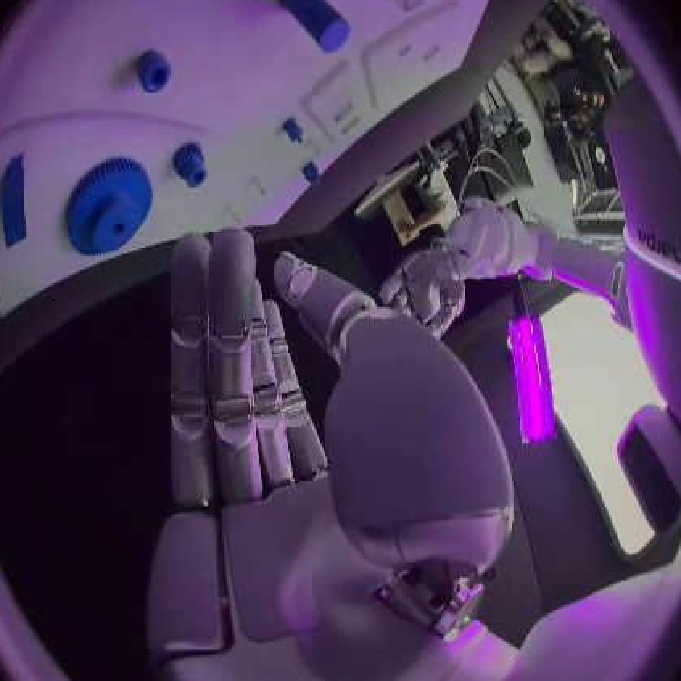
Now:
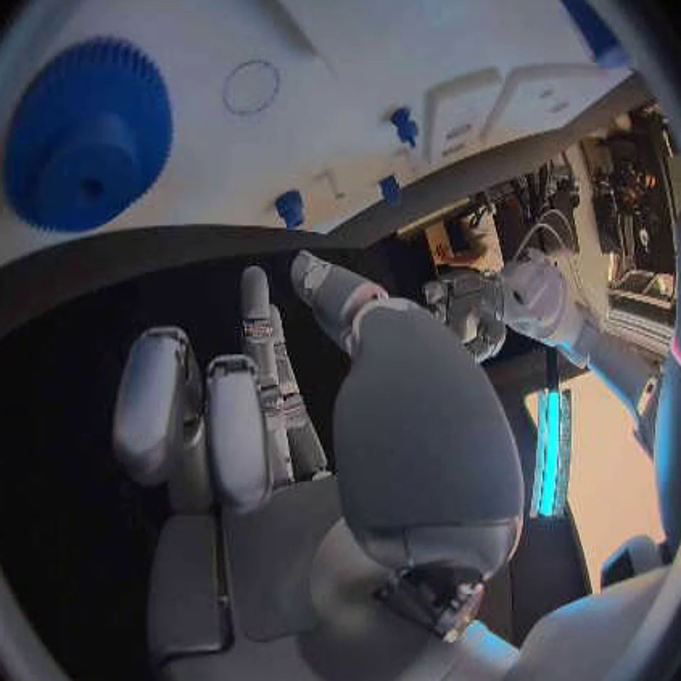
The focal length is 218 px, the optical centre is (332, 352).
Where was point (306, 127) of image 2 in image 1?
[224, 157]
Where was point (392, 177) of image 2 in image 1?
[311, 164]
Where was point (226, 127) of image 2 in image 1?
[175, 175]
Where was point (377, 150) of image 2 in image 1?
[284, 151]
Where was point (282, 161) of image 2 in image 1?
[215, 183]
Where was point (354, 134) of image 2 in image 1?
[260, 148]
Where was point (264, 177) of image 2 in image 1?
[206, 197]
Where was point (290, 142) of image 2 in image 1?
[216, 169]
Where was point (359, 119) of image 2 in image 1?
[259, 138]
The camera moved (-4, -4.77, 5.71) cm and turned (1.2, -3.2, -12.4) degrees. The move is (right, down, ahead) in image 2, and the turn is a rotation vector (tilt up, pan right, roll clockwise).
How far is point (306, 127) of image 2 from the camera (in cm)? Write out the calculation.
In image 1: (224, 157)
Lens distortion: too large to triangulate
Estimated depth ≈ 9.7 cm
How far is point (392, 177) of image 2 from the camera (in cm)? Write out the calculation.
In image 1: (311, 164)
Lens distortion: too large to triangulate
Estimated depth ≈ 21.0 cm
